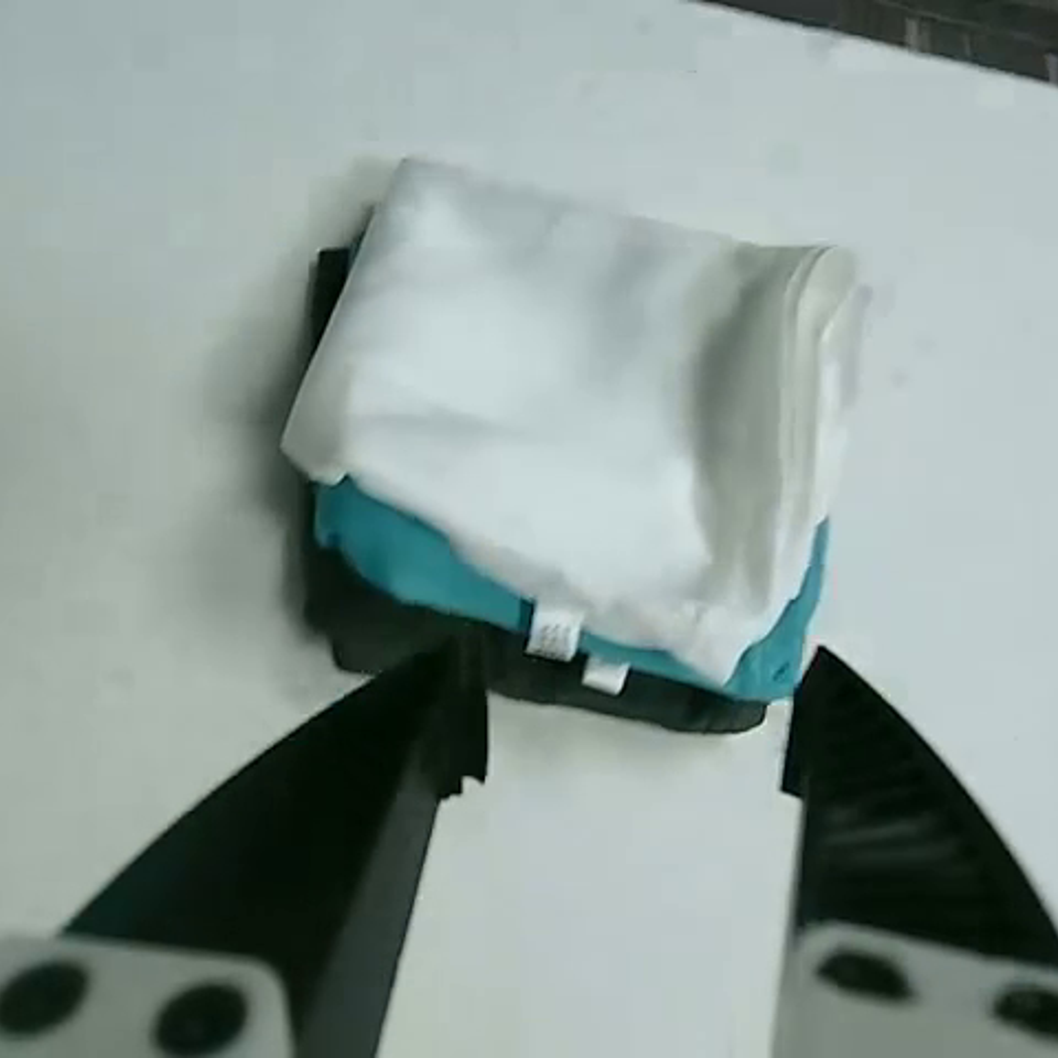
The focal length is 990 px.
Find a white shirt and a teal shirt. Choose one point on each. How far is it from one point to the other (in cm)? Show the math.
White shirt: pixel (587, 419), depth ≈ 29.7 cm
Teal shirt: pixel (413, 563), depth ≈ 28.2 cm
Difference across the image ≈ 6.6 cm
Depth difference = 29.7 - 28.2 = 1.5 cm
Total distance = sqrt(difference across the image^2 + depth difference^2) = sqrt(6.6^2 + 1.5^2) = 6.8 cm
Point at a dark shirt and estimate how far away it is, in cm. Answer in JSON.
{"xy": [393, 627], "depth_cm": 30.1}
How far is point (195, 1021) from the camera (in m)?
0.071
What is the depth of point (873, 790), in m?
0.105
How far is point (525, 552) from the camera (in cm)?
27.3
